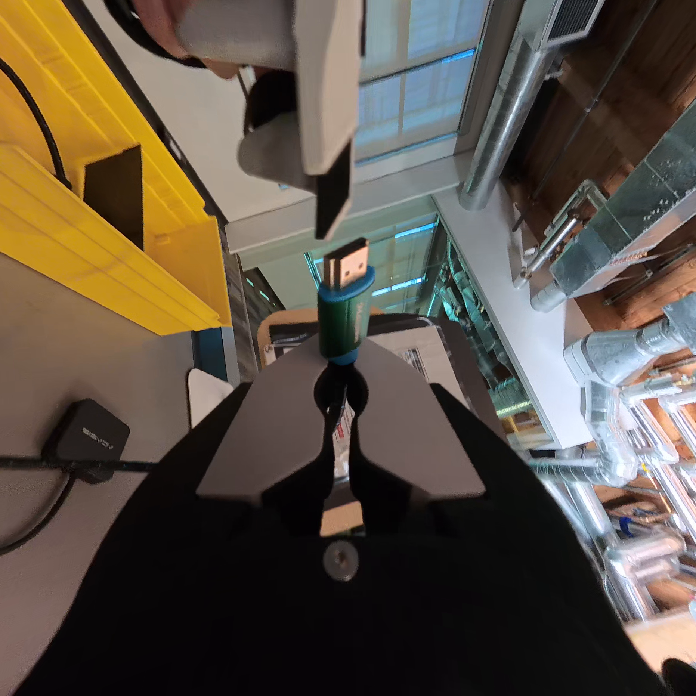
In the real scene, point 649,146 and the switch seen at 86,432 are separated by 3.0 m, point to point.
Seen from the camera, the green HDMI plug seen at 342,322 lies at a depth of 0.1 m.
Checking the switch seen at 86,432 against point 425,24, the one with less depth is the switch seen at 86,432.
